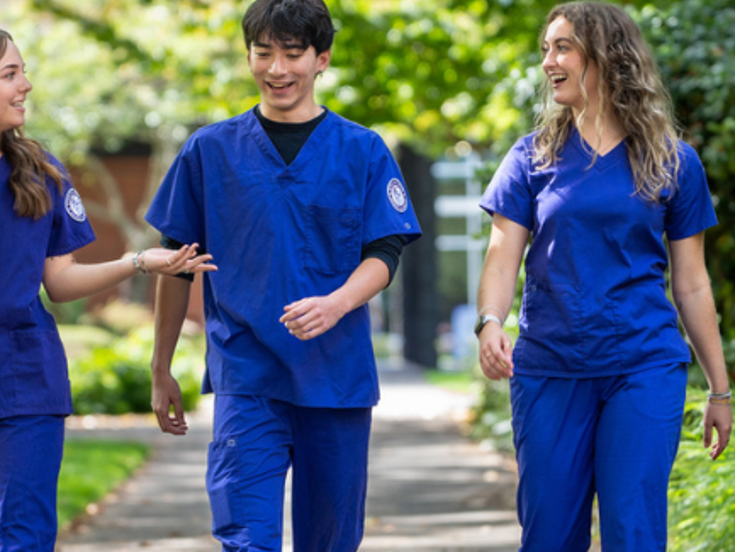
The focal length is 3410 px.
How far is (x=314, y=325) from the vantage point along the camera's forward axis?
29.0ft

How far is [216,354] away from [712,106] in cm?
959

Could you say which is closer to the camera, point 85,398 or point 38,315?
point 38,315

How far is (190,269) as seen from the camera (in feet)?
29.7

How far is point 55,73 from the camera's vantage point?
61190 mm

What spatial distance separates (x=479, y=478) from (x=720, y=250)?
18.4ft

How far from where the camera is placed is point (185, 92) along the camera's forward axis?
58.6m

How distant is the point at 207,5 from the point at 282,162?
24047 millimetres

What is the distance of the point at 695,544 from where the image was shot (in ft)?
46.9

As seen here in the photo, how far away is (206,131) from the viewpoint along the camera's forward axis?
9.46 m

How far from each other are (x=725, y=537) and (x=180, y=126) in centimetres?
5098

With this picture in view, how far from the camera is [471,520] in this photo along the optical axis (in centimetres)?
2012

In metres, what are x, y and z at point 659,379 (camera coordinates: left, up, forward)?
(-0.79, -0.28, 9.26)

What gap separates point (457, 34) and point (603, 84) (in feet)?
85.5

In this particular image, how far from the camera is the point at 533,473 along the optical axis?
371 inches

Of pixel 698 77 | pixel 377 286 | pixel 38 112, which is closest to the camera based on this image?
pixel 377 286

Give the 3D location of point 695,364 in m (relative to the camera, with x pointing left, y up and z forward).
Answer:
(-1.85, -0.50, 19.28)

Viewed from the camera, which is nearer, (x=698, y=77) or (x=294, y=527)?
(x=294, y=527)

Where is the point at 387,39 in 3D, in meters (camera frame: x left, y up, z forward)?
(-0.20, 2.34, 33.86)

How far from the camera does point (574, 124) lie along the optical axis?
969 centimetres

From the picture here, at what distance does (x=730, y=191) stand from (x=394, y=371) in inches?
1665

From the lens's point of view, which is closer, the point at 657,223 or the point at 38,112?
the point at 657,223

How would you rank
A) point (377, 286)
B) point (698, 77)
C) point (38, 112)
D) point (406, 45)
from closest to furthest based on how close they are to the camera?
point (377, 286) < point (698, 77) < point (406, 45) < point (38, 112)
